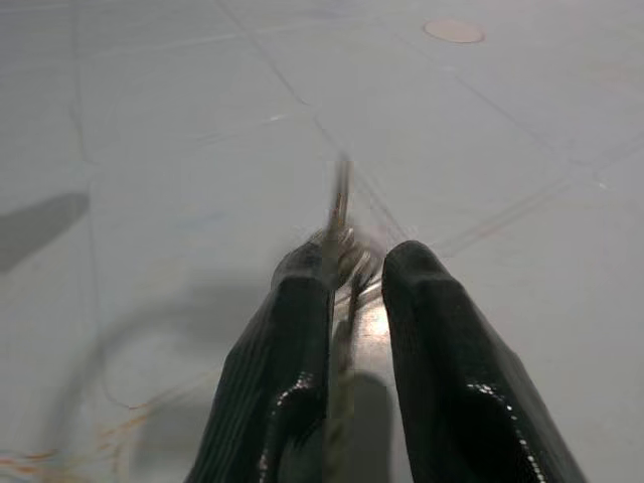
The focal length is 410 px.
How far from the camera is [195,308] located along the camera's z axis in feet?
0.395

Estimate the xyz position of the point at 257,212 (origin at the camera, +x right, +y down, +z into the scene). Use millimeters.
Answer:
(-24, -9, 149)

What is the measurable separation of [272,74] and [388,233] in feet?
0.432

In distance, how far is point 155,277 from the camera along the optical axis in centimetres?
12.7

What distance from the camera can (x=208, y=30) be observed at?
0.868 ft

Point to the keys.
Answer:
(340, 242)

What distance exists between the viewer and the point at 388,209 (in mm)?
154

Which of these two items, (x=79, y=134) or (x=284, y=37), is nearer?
(x=79, y=134)

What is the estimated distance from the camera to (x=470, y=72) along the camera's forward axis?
0.246 meters

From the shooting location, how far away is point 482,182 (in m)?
0.171

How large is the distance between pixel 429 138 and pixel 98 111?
0.513ft

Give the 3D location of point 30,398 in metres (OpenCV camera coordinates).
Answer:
(-0.072, 0.040, 0.100)

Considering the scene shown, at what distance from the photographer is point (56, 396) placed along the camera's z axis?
0.101 metres

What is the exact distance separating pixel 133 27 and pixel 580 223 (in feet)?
0.911

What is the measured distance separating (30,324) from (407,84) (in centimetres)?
20.7

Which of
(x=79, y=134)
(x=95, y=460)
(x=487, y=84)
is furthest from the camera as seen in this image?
(x=487, y=84)

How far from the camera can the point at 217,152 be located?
173 millimetres

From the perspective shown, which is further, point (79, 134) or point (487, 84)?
point (487, 84)
